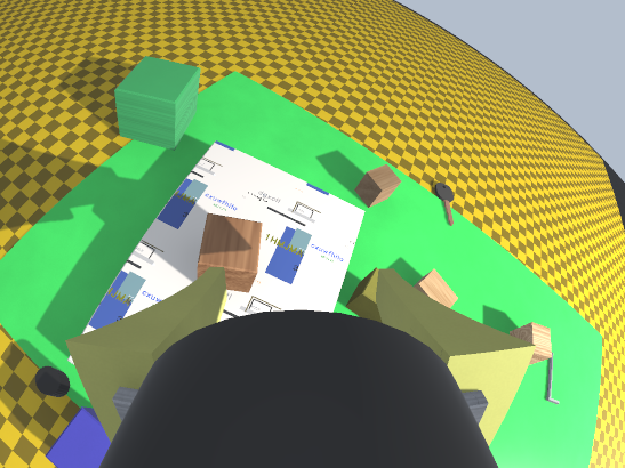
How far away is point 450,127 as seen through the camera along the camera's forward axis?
44.2 centimetres

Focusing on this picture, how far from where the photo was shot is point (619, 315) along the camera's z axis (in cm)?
38.7

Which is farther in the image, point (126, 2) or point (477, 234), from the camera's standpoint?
point (126, 2)

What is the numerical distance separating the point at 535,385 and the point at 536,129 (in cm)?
52.8

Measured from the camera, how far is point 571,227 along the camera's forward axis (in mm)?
440

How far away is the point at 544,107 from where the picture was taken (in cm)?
68.7

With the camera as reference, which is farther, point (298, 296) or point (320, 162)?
point (320, 162)

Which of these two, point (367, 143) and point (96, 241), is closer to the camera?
point (96, 241)

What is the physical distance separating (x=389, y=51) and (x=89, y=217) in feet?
1.65

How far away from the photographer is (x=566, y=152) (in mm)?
592

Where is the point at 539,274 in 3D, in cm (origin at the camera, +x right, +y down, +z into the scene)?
(27.4, 4.8, 35.3)

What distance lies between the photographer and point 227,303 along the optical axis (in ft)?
0.67

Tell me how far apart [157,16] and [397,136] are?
0.36 m

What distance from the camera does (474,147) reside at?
43.7cm

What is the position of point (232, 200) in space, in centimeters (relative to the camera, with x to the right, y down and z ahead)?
(-5.7, -2.4, 24.3)

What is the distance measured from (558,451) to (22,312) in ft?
1.58

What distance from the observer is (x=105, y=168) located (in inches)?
9.68

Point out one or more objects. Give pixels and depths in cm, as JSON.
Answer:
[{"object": "key", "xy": [447, 198], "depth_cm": 35.2}, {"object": "cap", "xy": [51, 381], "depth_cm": 14.7}, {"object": "block", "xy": [80, 448], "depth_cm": 12.2}, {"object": "cube", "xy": [231, 250], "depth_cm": 18.7}]
